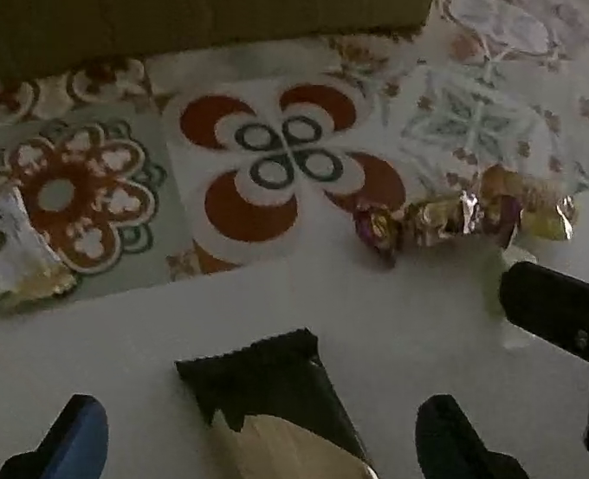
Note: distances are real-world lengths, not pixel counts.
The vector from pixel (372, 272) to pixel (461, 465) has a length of 9 centimetres.
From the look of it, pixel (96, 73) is 23 centimetres from the camera.
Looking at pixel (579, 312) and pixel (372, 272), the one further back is pixel (372, 272).
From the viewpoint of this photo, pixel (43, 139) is 20 centimetres away.
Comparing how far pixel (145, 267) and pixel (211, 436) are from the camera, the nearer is pixel (211, 436).
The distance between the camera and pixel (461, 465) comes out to 9 centimetres.
